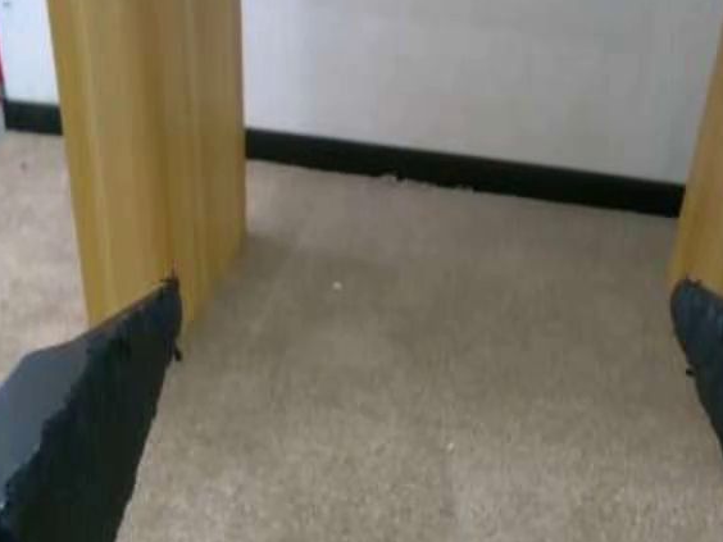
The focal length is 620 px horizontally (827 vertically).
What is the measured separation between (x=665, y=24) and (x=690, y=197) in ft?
0.894

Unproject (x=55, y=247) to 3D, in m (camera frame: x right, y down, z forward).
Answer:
(-0.438, -0.024, 0.903)

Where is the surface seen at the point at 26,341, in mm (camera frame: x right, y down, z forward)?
(-386, 61, 722)

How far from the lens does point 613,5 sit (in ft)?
3.287

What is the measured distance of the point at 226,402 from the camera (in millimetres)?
661

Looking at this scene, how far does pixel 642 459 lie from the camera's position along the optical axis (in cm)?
62.8

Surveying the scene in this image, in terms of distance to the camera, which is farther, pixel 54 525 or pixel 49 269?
pixel 49 269

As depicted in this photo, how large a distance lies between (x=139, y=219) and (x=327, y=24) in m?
0.574

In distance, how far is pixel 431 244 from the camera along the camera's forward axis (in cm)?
98.1

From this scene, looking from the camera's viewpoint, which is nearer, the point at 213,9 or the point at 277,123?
the point at 213,9

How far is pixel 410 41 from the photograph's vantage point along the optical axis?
1.078 m

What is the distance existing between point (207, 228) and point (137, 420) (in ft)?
2.376

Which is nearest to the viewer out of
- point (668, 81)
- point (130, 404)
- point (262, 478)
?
point (130, 404)

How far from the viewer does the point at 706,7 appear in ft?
3.204

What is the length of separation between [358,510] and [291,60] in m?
0.733

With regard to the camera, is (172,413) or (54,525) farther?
(172,413)

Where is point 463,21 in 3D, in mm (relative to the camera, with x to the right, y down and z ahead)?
(171, -314, 1052)

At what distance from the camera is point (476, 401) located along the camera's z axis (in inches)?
27.12

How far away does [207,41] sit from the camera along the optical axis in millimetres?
748

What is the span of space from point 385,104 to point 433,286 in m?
0.343

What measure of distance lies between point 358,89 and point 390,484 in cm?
66.5

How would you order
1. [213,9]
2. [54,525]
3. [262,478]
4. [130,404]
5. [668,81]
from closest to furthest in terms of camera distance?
[54,525] → [130,404] → [262,478] → [213,9] → [668,81]

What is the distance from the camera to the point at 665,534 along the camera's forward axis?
551 mm
